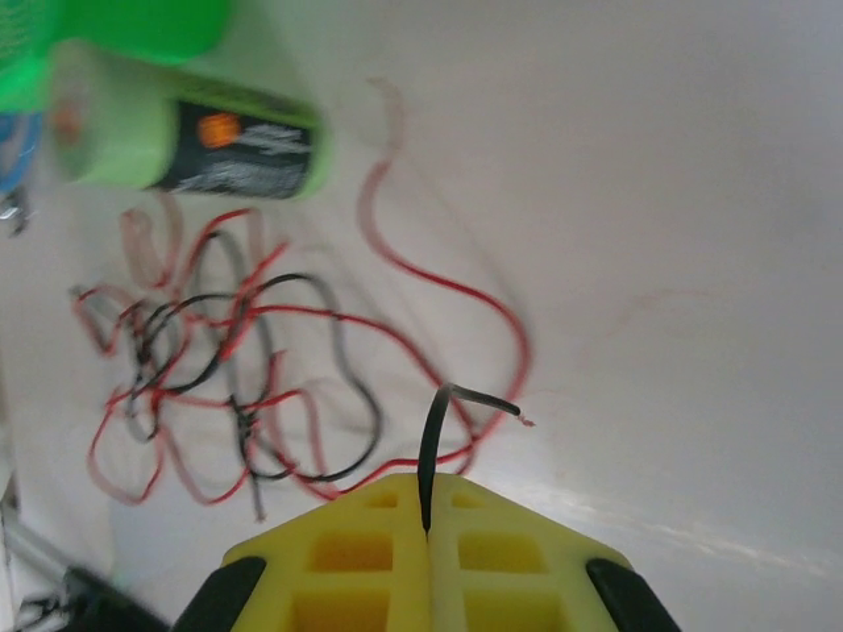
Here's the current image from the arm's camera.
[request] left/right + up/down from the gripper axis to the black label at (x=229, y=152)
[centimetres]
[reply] It's 8.0 cm left and 3.8 cm up.
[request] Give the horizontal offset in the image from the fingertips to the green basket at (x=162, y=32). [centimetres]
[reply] Close to 13.4 cm left.
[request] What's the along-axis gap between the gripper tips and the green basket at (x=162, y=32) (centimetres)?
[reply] Close to 22.7 cm.
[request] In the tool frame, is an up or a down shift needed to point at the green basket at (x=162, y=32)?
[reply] The gripper should go up.
